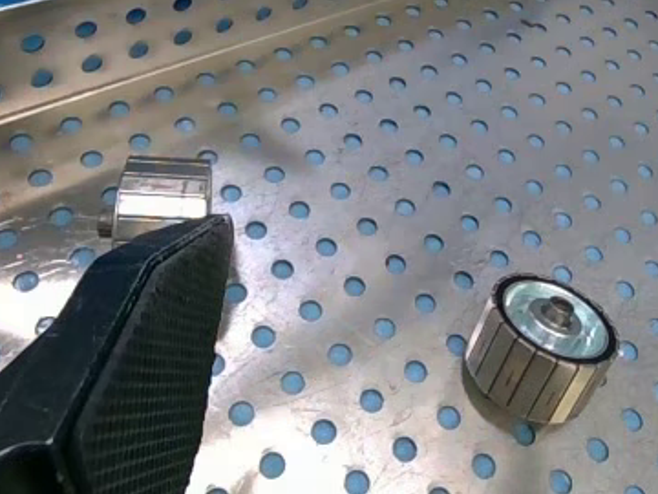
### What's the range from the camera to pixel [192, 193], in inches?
~6.8 inches

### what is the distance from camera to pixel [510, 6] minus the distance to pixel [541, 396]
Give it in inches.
~4.1 inches

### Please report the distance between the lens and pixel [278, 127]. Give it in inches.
~9.3 inches

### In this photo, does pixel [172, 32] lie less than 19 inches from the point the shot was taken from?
yes

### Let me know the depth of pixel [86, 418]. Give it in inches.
~2.5 inches

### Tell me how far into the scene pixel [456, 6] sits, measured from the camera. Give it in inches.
~11.0 inches

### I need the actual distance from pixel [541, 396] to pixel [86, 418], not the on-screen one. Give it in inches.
~5.6 inches

